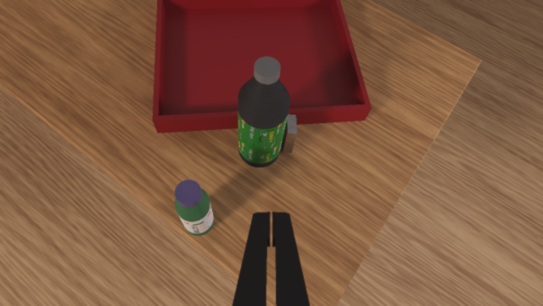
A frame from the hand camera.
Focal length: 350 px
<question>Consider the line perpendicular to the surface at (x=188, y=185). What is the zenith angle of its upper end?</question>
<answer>About 0 degrees</answer>
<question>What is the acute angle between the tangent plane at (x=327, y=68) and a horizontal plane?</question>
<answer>About 0 degrees</answer>
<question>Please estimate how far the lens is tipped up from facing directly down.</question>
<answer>About 27 degrees</answer>
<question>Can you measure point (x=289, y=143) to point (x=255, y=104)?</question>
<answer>About 13.7 cm</answer>
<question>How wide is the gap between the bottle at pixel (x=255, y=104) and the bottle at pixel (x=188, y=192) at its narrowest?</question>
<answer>About 9.5 cm</answer>
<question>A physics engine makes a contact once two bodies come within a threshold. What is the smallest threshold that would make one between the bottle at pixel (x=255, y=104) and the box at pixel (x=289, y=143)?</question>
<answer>About 0.4 cm</answer>
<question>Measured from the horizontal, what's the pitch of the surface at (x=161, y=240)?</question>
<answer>About 0 degrees</answer>
